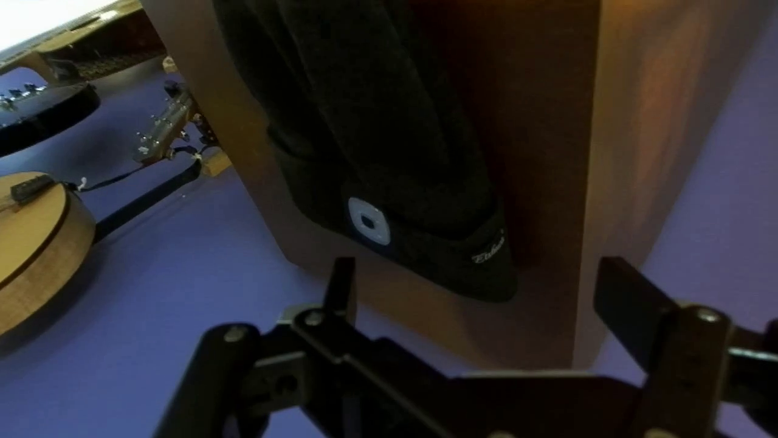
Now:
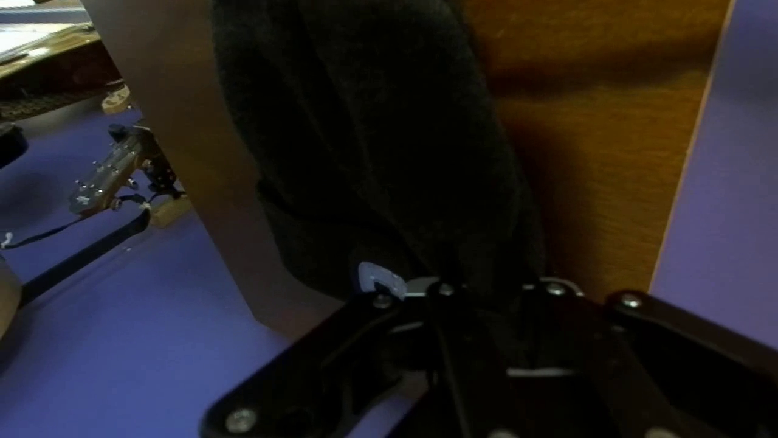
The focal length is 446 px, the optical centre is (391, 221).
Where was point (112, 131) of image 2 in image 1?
[166, 87]
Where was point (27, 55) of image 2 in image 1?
[99, 18]
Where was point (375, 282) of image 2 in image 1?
[362, 216]
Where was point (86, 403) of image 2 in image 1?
[146, 321]
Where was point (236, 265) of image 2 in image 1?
[264, 207]
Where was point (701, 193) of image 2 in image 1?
[740, 146]
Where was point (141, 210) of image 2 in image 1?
[193, 160]
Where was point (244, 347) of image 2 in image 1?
[275, 282]
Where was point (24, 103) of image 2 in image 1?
[97, 63]
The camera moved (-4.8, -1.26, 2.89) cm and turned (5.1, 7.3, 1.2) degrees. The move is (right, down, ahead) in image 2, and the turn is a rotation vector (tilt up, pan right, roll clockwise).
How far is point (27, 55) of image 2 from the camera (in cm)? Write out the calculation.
In image 1: (99, 18)
Lens distortion: small
Without the rotation = (99, 18) rotated by (-5.1, -7.3, -1.2) degrees = (19, 54)
Parallax in x = 19 - 27 = -8 px, too small to triangulate
Depth ≈ 123.9 cm
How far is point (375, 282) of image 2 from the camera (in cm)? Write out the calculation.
In image 1: (362, 216)
Lens distortion: small
Without the rotation = (362, 216) rotated by (-5.1, -7.3, -1.2) degrees = (304, 257)
Parallax in x = 304 - 375 = -71 px
Pixels from centre = 304 - 391 = -87 px
Depth = (focal length · move right - pixels from centre · move ahead) / parallax = (446 · (-4.8) - (-87) · 2.89) / (-71) = (-2140.8 - (-251.43)) / (-71) = -1889.37 / (-71) = 26.6 cm
